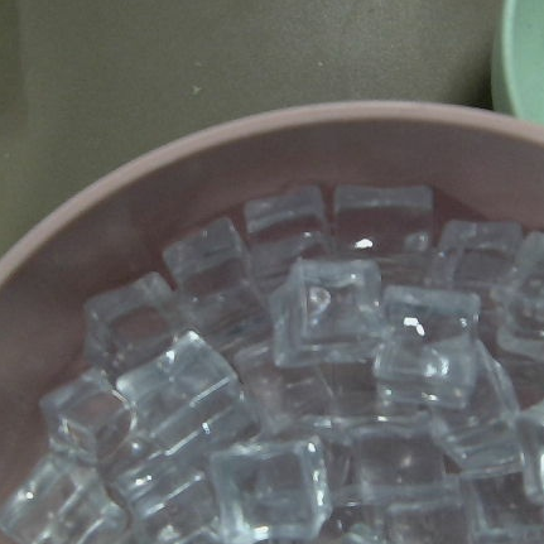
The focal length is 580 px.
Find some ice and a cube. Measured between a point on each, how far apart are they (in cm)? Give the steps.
Ice: at (424, 364), depth ≈ 14.5 cm
Cube: at (270, 484), depth ≈ 15.3 cm
Offset in the image plane ≈ 5.0 cm
Depth offset = 15.3 - 14.5 = 0.8 cm
Distance = √(offset in the image plane² + depth offset²) = √(5.0² + 0.8²) = 5.1 cm
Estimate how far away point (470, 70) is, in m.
0.21
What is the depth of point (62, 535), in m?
0.15
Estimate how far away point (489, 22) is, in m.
0.21
